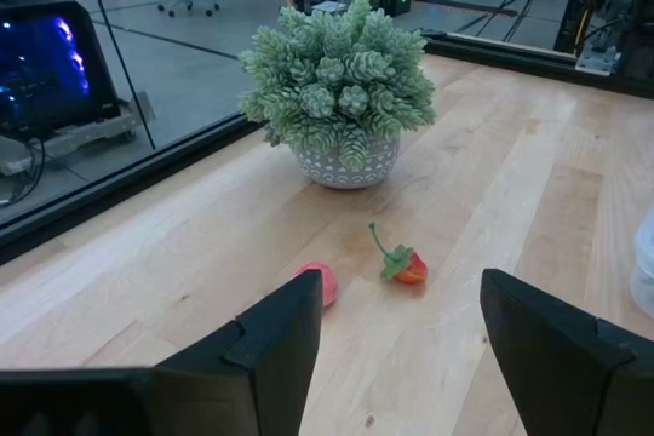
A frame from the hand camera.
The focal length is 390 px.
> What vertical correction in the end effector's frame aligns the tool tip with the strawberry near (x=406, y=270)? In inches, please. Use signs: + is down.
2.4
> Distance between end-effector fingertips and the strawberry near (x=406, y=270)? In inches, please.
5.8
